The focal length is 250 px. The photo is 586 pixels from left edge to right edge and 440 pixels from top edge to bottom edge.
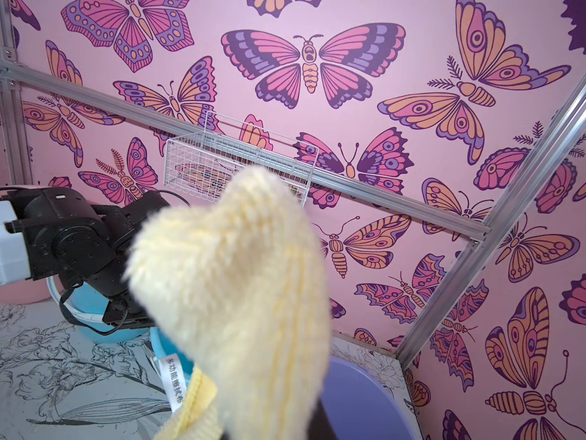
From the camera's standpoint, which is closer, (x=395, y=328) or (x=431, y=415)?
(x=431, y=415)

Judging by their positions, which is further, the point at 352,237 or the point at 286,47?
the point at 352,237

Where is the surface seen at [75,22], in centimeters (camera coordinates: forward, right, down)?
(51.0, -48.5, -41.0)

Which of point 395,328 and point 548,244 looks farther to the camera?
point 395,328

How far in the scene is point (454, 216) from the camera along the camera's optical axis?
0.58 metres

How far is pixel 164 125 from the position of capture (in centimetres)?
55.2

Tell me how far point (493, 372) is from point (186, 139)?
77.6cm

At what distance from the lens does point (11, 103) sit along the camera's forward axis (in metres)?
0.56

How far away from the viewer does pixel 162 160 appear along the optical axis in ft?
2.01

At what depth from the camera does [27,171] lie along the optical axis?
65.3 centimetres

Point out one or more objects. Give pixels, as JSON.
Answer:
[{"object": "white tag", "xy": [173, 384]}, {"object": "cloth", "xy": [236, 290]}]

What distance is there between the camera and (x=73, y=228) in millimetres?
220

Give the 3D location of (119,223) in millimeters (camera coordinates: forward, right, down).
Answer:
(280, -206, 4)

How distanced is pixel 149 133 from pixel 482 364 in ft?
2.87

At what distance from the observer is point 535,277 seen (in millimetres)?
480

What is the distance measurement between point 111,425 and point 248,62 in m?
0.68

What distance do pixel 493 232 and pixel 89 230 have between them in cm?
72.2

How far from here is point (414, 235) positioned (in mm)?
629
